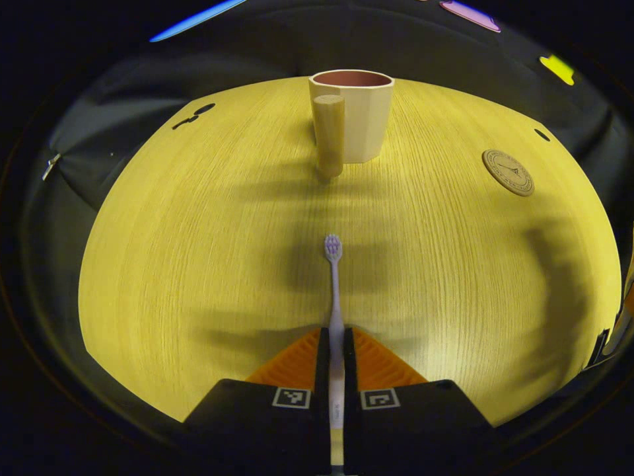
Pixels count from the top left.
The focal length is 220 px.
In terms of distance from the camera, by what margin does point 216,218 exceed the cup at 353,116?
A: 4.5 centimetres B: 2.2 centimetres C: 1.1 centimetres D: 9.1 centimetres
A
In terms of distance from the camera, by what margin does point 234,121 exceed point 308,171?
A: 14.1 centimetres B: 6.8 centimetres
B
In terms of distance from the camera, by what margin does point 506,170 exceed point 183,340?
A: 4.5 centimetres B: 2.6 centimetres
A
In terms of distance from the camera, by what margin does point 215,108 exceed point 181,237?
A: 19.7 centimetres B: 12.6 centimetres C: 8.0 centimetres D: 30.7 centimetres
B
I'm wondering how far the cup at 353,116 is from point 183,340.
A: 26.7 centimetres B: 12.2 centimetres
A
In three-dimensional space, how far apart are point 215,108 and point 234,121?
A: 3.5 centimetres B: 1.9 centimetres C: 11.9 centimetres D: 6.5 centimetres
C
